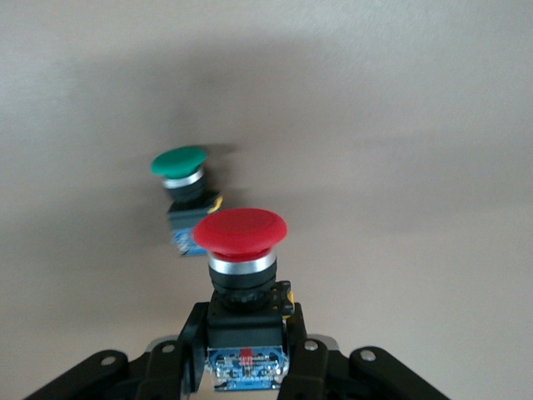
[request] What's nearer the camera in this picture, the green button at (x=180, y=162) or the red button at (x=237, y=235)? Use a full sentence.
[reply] Between the green button at (x=180, y=162) and the red button at (x=237, y=235), the lens is nearest to the red button.
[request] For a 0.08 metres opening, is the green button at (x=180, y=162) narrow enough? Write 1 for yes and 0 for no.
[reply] 1
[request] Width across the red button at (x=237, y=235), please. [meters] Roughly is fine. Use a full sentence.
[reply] A gripper closing on the red button at (x=237, y=235) needs an opening of about 0.04 metres.
